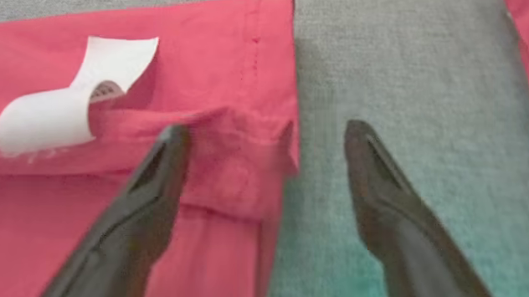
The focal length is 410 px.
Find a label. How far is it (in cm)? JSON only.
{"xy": [75, 103], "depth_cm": 11.0}
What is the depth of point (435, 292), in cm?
6.5
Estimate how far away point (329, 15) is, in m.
0.167
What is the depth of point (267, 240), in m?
0.107
